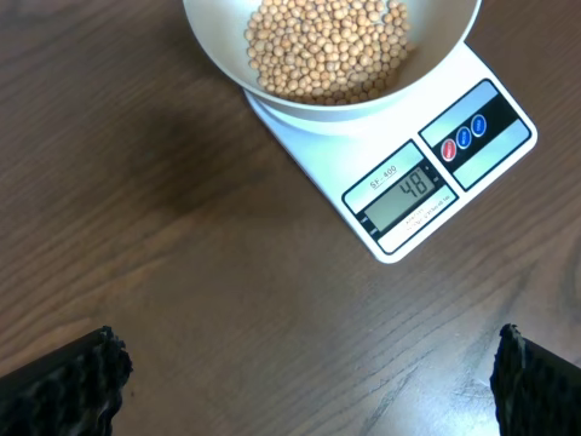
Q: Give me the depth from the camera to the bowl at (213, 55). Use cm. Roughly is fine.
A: about 22 centimetres
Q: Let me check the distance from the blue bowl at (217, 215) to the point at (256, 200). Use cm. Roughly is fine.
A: not found
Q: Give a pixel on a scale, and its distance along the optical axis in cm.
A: (437, 182), 28 centimetres
